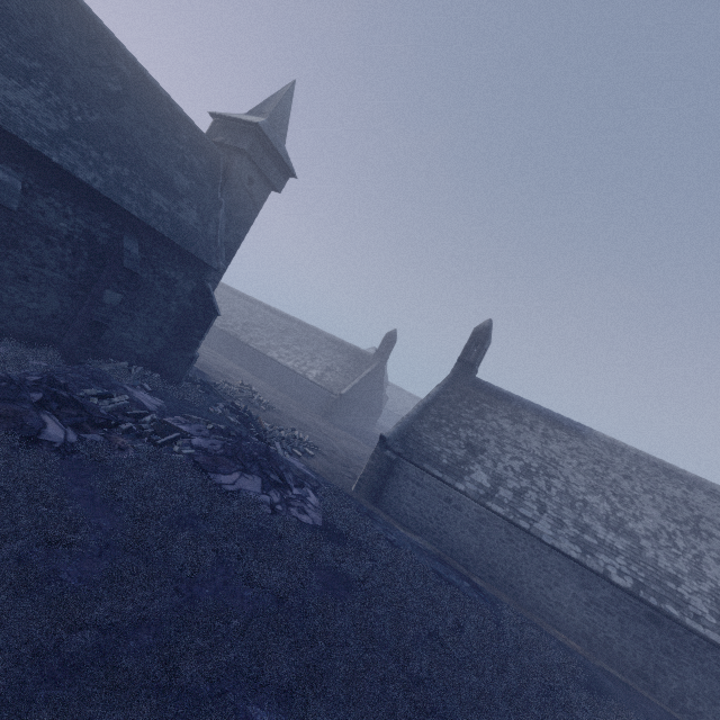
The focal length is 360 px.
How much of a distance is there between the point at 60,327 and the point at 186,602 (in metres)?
13.8

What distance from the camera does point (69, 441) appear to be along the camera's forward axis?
9.45 metres

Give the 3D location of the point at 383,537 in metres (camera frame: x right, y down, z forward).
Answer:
(0.87, 6.69, 13.60)

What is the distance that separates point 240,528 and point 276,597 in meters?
2.13

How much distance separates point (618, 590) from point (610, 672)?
109 inches

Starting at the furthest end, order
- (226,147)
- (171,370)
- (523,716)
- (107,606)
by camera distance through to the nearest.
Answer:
1. (226,147)
2. (171,370)
3. (523,716)
4. (107,606)

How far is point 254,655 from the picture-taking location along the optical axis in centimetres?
592

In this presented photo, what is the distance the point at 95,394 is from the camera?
470 inches

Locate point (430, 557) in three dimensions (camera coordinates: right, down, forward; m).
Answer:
(2.96, 8.32, 15.16)

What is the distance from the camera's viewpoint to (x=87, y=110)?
14.1 meters

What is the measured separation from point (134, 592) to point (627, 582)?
56.3 feet

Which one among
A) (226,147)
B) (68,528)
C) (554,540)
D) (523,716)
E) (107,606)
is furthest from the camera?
(226,147)

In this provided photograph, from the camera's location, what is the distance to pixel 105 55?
592 inches

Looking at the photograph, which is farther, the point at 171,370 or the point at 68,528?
the point at 171,370

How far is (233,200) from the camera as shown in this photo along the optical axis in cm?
2180

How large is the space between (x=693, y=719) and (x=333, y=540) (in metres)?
14.2

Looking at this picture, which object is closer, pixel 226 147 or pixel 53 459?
pixel 53 459

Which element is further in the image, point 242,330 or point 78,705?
point 242,330

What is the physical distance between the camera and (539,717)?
8.23 meters

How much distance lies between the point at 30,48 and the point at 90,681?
18.6 metres

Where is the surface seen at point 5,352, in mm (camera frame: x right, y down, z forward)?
(-12478, -257, 12656)

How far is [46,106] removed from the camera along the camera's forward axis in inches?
502

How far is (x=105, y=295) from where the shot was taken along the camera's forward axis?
15.0m
